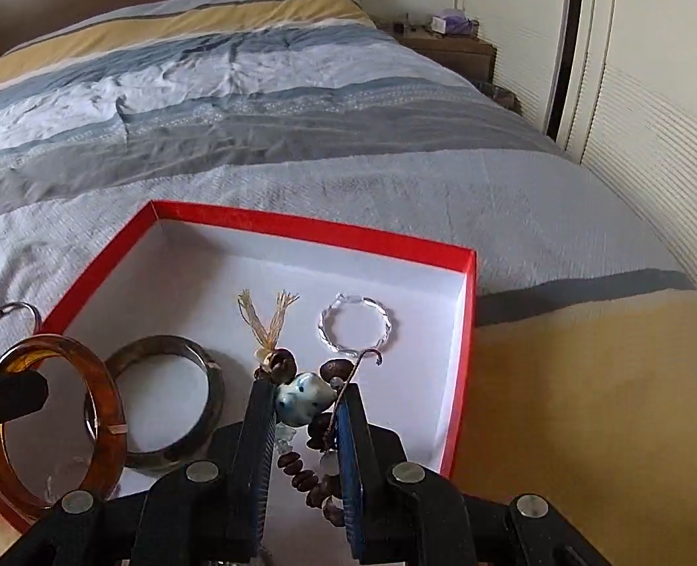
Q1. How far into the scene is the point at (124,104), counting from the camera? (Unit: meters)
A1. That's 0.525 meters.

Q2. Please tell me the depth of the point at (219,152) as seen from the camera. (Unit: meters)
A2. That's 0.354 meters.

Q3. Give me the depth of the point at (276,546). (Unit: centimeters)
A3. Estimated at 13.7 centimeters.

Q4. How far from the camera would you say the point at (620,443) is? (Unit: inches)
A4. Somewhere near 6.3 inches.

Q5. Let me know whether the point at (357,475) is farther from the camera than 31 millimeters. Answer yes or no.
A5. Yes

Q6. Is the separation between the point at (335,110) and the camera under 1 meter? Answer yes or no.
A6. Yes

